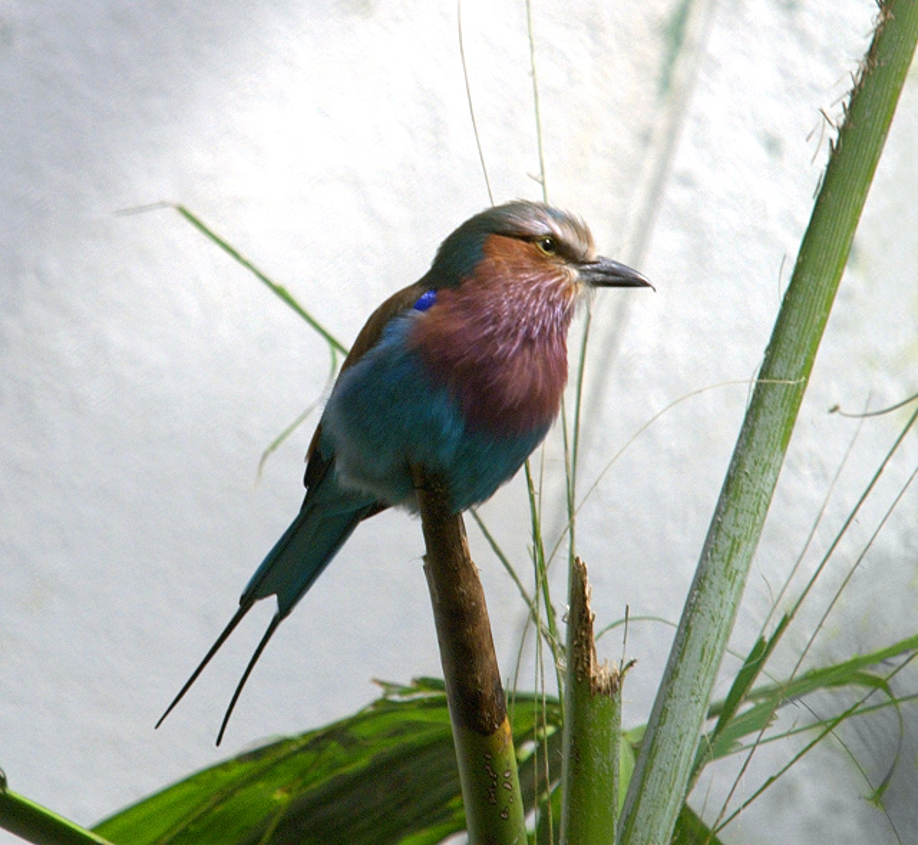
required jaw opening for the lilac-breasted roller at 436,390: 9 cm
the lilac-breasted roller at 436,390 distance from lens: 72 cm
